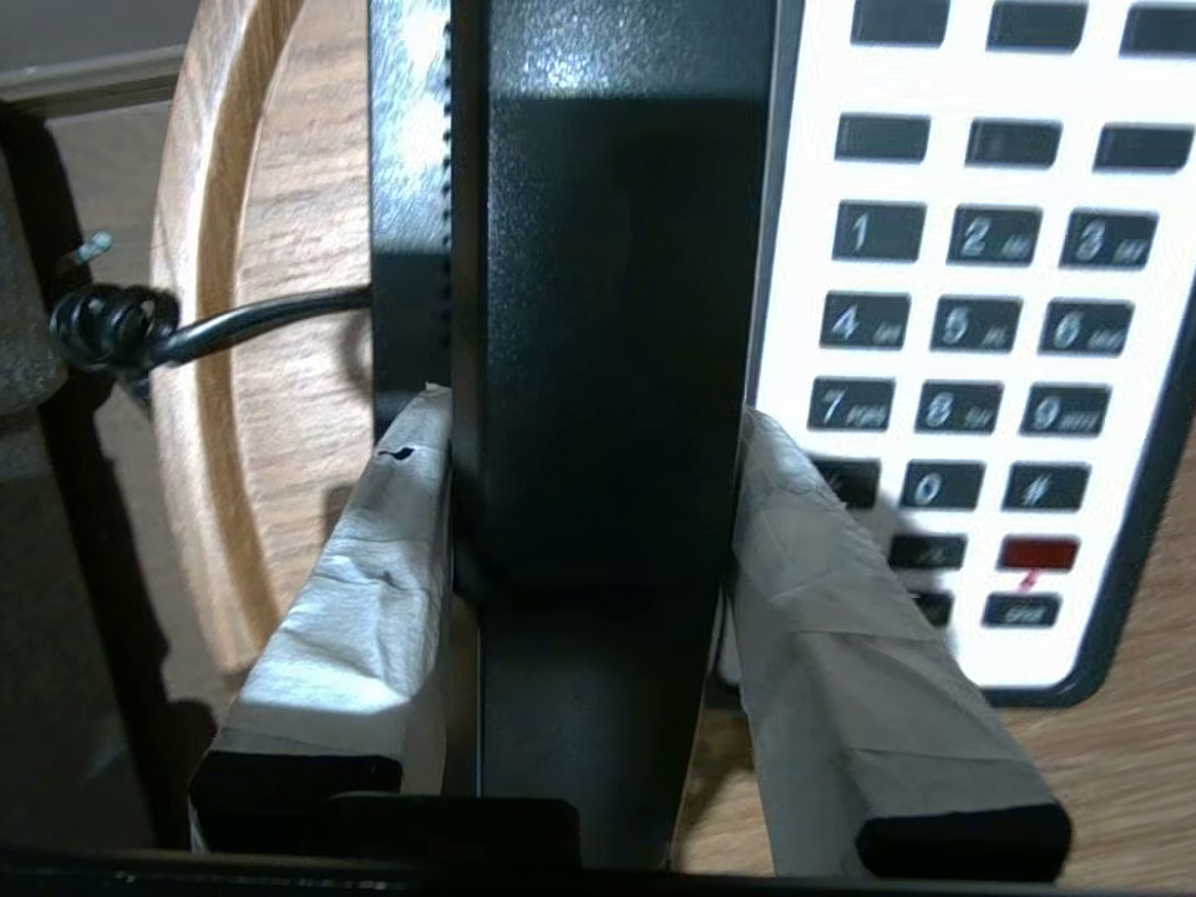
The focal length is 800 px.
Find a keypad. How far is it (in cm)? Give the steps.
Pixel: (969, 310)
Endpoints: (934, 325), (1015, 325)
Span in pixels = 1015 - 934 = 81 px
Physical span ≈ 1.5 cm
Depth = focal length · physical span / span in pixels = 800 · 1.5 / 81 = 14.8 cm
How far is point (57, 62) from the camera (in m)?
0.653
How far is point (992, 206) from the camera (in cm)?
13.5
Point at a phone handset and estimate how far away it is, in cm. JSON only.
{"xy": [601, 335], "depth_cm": 10.9}
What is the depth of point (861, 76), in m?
0.129
